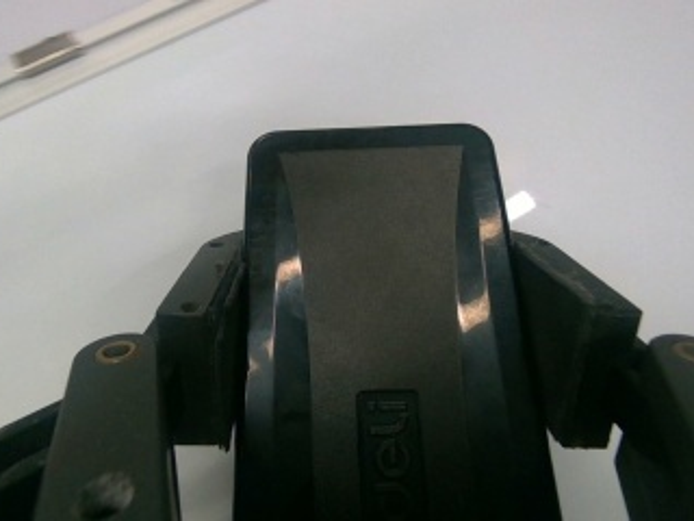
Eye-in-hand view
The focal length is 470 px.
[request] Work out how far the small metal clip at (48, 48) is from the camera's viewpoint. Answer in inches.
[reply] Close to 5.4 inches.
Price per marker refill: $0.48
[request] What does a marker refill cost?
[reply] A marker refill costs $0.48.
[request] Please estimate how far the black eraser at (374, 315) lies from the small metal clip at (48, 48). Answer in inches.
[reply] Around 5.3 inches, point to point.
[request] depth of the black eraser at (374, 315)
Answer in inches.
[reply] Somewhere near 3.1 inches.
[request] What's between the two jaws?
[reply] A black deli eraser
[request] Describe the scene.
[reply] A black gripper holds a dark, rounded rectangular object marked "deli" over a plain white surface. A pale strip with a small grey piece on it crosses the top left corner.
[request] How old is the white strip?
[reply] I can't tell the strip's age from the photo.
